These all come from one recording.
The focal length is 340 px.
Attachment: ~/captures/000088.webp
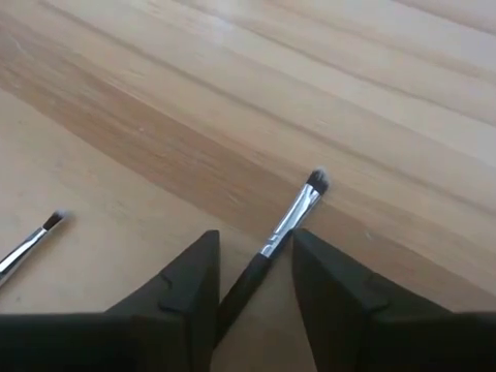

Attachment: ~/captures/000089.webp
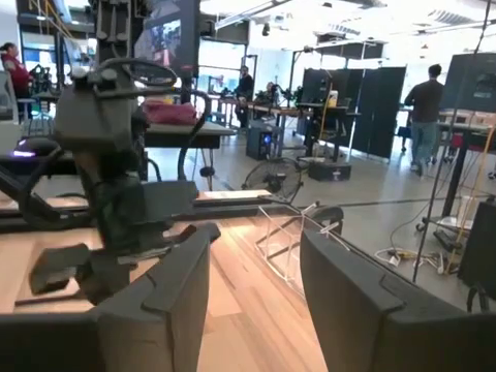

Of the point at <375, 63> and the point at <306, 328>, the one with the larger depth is the point at <375, 63>.
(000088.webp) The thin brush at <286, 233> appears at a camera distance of 108 mm.
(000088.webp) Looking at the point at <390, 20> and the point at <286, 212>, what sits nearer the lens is the point at <286, 212>.
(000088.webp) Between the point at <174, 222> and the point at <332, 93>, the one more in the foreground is the point at <174, 222>.
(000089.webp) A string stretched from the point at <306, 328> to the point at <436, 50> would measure 5556 mm.
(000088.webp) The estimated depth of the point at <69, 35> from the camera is 144 mm.
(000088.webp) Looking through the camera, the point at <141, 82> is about 133 mm away.
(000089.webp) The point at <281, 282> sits 515 mm from the camera.
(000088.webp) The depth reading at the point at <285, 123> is 126 mm.
